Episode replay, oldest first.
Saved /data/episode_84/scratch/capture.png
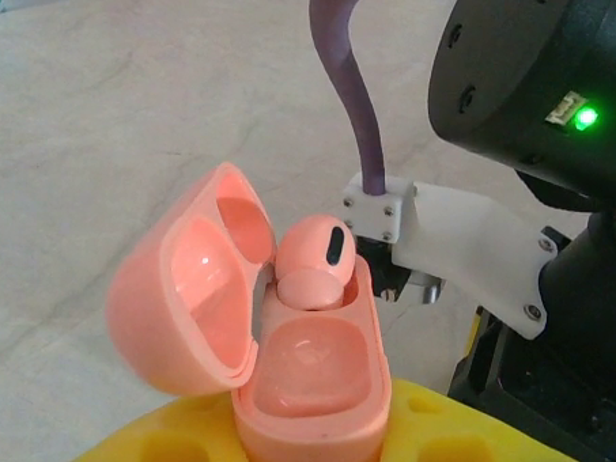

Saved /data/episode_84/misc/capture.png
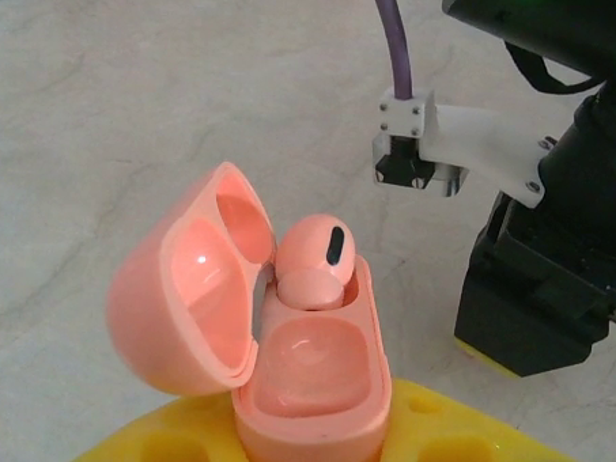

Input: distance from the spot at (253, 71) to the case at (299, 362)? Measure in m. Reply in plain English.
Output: Measured point to point, the spot at (253, 71) and the case at (299, 362) are 0.417 m apart.
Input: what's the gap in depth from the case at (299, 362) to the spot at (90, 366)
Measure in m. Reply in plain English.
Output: The spot at (90, 366) sits deeper in the scene than the case at (299, 362), by 0.192 m.
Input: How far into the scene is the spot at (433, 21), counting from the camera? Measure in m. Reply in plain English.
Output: Seen from the camera, the spot at (433, 21) lies at a depth of 0.570 m.
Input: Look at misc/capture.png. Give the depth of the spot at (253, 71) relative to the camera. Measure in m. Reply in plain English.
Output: The distance between the lens and the spot at (253, 71) is 0.461 m.
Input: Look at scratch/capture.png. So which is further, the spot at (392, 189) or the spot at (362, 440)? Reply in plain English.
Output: Out of the spot at (392, 189) and the spot at (362, 440), the one further from the camera is the spot at (392, 189).
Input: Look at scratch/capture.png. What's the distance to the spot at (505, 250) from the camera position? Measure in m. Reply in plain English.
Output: The spot at (505, 250) lies at roughly 0.186 m from the camera.
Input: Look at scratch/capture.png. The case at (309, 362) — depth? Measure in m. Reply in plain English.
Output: The picture puts the case at (309, 362) at a depth of 0.078 m.
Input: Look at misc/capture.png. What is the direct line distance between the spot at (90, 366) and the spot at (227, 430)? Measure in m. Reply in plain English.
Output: The distance from the spot at (90, 366) to the spot at (227, 430) is 0.224 m.
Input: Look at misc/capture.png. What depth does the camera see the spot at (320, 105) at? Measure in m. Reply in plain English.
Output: In camera coordinates, the spot at (320, 105) has a depth of 0.440 m.
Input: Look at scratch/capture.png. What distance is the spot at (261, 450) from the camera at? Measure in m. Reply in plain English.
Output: The range from the camera to the spot at (261, 450) is 0.068 m.
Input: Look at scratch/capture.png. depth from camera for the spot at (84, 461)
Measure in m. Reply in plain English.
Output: In camera coordinates, the spot at (84, 461) has a depth of 0.068 m.
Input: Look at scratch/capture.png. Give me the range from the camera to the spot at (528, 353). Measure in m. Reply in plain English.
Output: The z-distance from the camera to the spot at (528, 353) is 0.166 m.
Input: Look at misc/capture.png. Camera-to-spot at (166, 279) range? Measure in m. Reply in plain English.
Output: The picture puts the spot at (166, 279) at a depth of 0.064 m.
